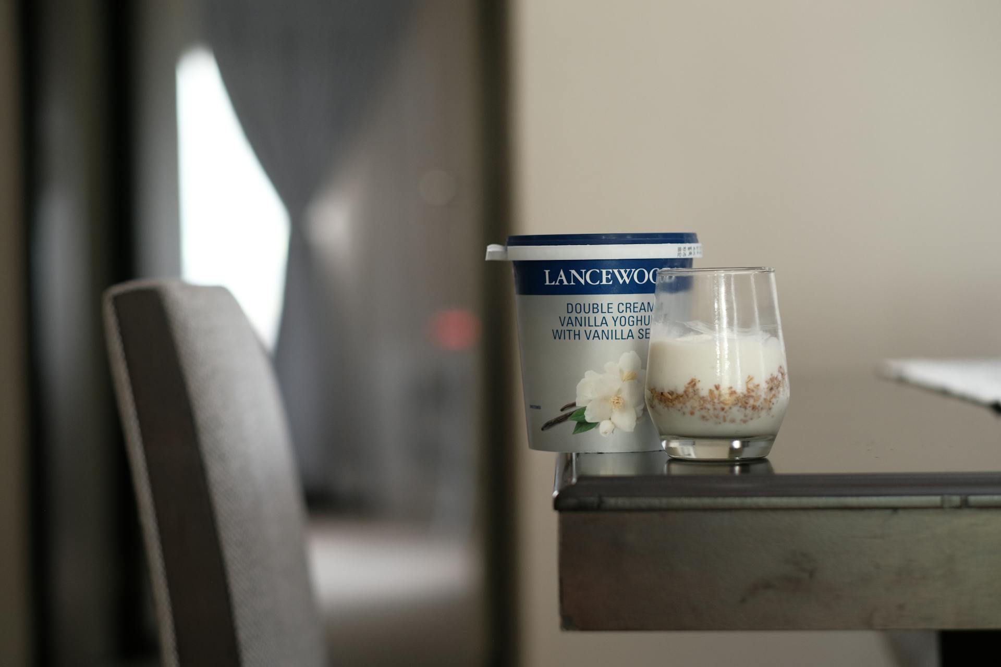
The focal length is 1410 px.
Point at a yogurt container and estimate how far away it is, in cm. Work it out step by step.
Pixel: (588, 333)
Endpoints: (581, 451), (595, 235)
Size in pixels = sqrt((595 - 581)**2 + (451 - 235)**2) = 216 px
Real size ~ 13.3 cm
Distance = focal length * real size / size in pixels = 1410 * 13.3 / 216 = 86.8 cm
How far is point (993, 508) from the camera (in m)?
0.73
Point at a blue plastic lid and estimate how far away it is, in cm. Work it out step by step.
Pixel: (603, 238)
Endpoints: (508, 240), (698, 236)
Size in pixels = sqrt((698 - 508)**2 + (240 - 236)**2) = 190 px
Real size ~ 11.7 cm
Distance = focal length * real size / size in pixels = 1410 * 11.7 / 190 = 86.8 cm
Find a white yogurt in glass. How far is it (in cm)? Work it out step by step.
Pixel: (717, 385)
Endpoints: (647, 386), (788, 384)
Size in pixels = sqrt((788 - 647)**2 + (386 - 384)**2) = 141 px
Real size ~ 8.0 cm
Distance = focal length * real size / size in pixels = 1410 * 8.0 / 141 = 80.0 cm
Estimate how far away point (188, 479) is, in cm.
97.0
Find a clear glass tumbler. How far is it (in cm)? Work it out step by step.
Pixel: (716, 363)
Endpoints: (713, 269), (720, 459)
Size in pixels = sqrt((720 - 713)**2 + (459 - 269)**2) = 190 px
Real size ~ 10.9 cm
Distance = focal length * real size / size in pixels = 1410 * 10.9 / 190 = 80.9 cm
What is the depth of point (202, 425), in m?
0.98
